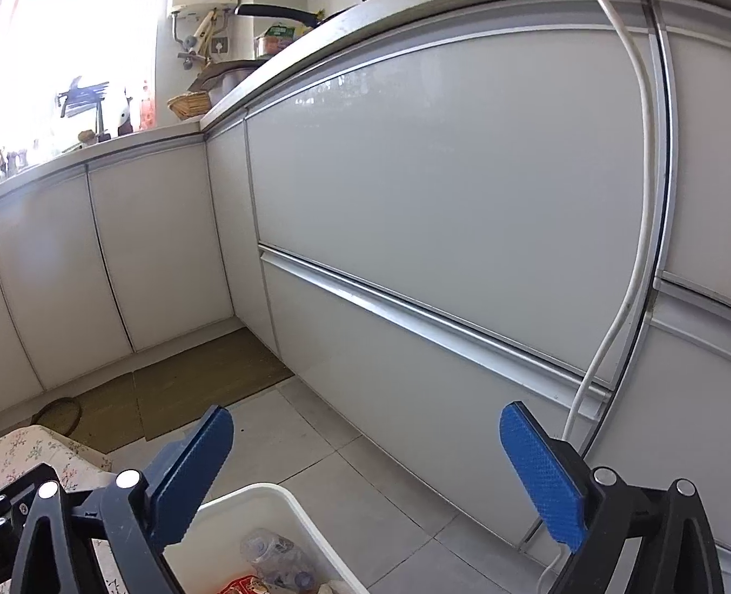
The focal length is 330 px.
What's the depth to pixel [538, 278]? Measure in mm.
260
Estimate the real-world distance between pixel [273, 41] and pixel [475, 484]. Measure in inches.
60.1
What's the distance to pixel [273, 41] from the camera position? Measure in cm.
101.4
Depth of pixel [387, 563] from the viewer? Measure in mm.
434
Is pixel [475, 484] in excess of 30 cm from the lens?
Yes
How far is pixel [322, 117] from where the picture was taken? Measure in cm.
42.2
